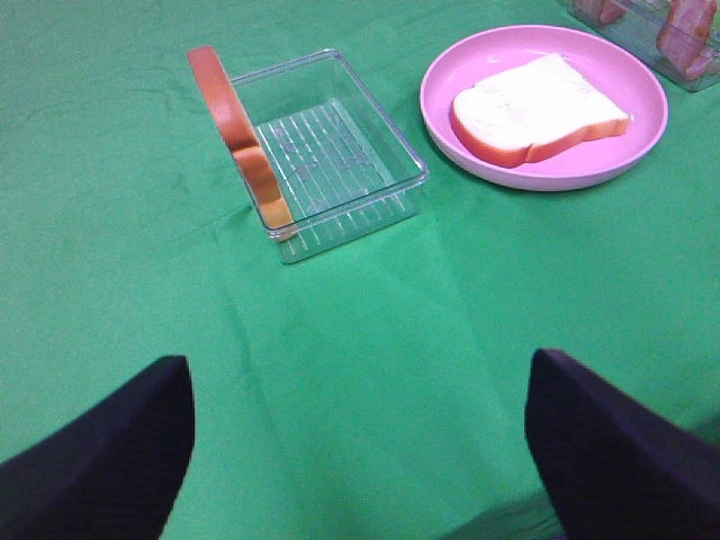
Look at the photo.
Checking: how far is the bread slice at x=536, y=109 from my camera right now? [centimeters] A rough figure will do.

49 cm

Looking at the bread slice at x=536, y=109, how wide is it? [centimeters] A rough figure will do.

13 cm

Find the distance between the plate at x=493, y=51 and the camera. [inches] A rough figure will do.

22 in

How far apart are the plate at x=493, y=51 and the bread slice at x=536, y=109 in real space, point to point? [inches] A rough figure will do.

4 in

